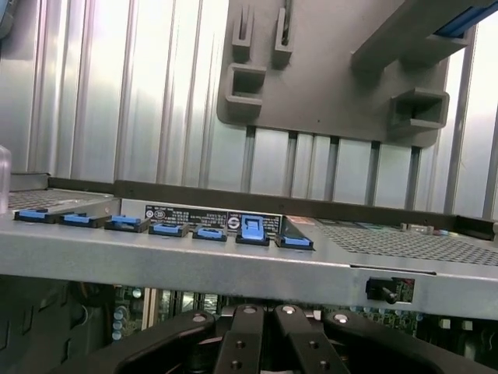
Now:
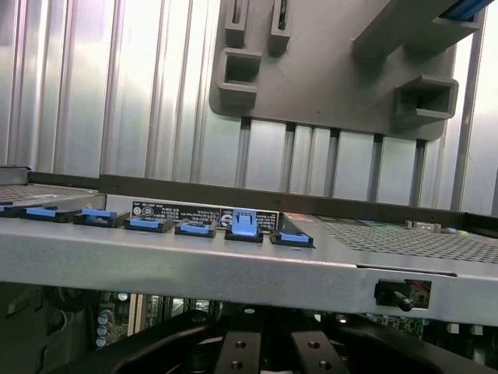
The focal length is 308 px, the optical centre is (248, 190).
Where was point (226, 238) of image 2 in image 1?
[237, 241]
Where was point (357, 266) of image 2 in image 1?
[350, 266]
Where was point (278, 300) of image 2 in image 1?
[283, 295]
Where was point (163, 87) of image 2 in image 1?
[173, 98]
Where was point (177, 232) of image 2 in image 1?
[194, 237]
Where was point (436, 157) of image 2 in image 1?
[430, 162]
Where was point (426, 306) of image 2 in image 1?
[410, 300]
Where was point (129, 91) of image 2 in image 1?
[141, 101]
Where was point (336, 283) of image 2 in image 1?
[332, 280]
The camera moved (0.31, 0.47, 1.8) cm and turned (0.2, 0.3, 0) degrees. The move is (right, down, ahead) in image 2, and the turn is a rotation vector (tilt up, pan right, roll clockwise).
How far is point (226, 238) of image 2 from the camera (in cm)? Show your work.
In image 1: (237, 241)
Lens distortion: small
With the camera's turn undone = (237, 241) rotated by (-0.2, -0.3, 0) degrees = (235, 242)
Parallax in x = 235 - 226 = 9 px, too small to triangulate
Estimated depth: about 12.4 cm
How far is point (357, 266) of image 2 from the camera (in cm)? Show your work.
In image 1: (350, 266)
Lens distortion: small
With the camera's turn undone = (350, 266) rotated by (-0.2, -0.3, 0) degrees = (348, 267)
Parallax in x = 348 - 357 = -9 px, too small to triangulate
Estimated depth: about 10.5 cm
